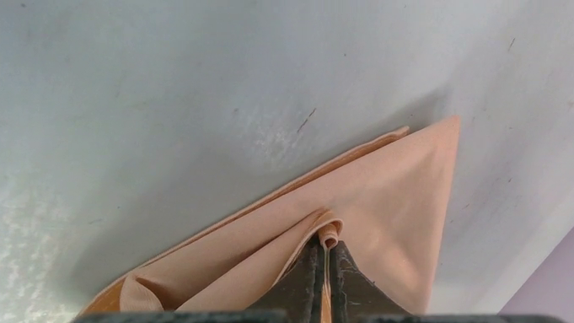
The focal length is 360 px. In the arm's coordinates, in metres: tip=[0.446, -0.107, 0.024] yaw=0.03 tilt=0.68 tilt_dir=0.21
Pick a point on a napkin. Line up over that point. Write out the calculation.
Napkin: pixel (378, 202)
Spot straight below the gripper: (312, 231)
Gap right in the image ≈ 0.027 m
Gap up in the image ≈ 0.007 m
Image right, in the arm's axes = (cos(yaw), sin(yaw)) = (cos(0.03), sin(0.03)) = (1.000, 0.030)
Image up, in the arm's axes = (-sin(yaw), cos(yaw)) = (-0.030, 1.000)
Move = gap right * image right + gap up * image up = 0.027 * (1.000, 0.030) + 0.007 * (-0.030, 1.000) = (0.027, 0.008) m
Target = tip + move = (0.446, -0.107) + (0.027, 0.008) = (0.473, -0.099) m
Length of the move = sqrt(0.027^2 + 0.008^2) = 0.028 m
Lined up before the move (within 0.02 m)? 0.028 >= 0.02, so no
